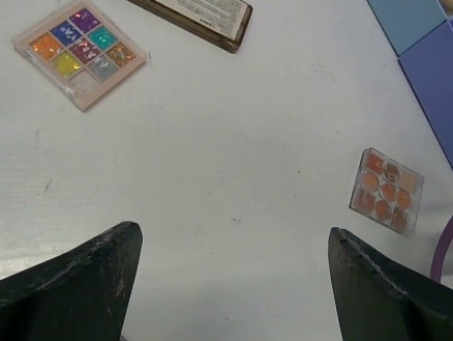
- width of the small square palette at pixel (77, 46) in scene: 0.073 meters
